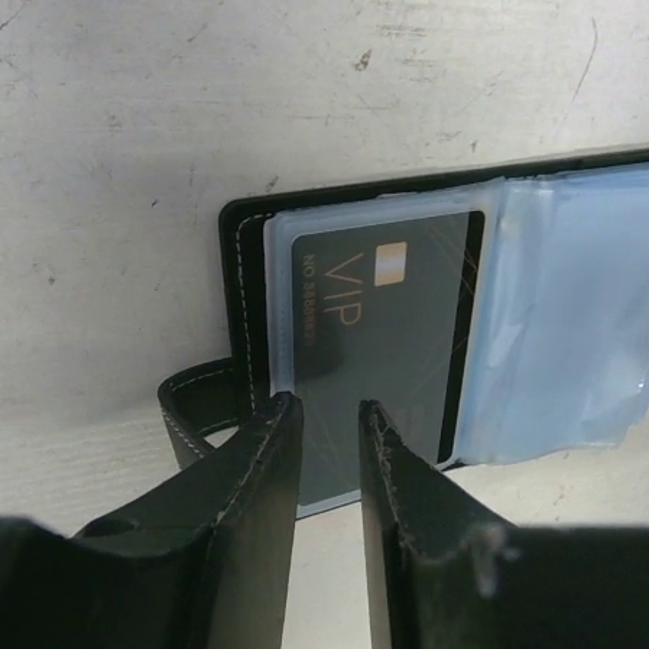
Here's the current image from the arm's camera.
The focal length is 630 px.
Input: how far the black VIP card at pixel column 385, row 276 from gripper fingers
(1) 0.04 m
(2) 0.05 m
Output: 1
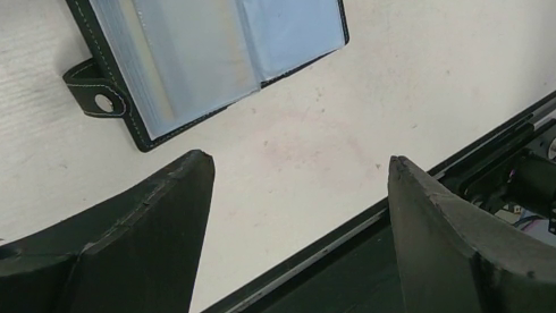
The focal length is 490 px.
Input: how far the card holder at pixel column 209, row 11 from gripper fingers
(1) 0.10 m
(2) 0.15 m
Output: 2
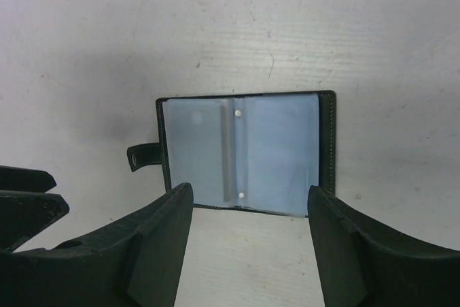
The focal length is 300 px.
Input: how far the card holder at pixel column 246, row 146 from gripper fingers
(1) 0.11 m
(2) 0.06 m
(3) 0.02 m
(4) 0.03 m
Output: 1
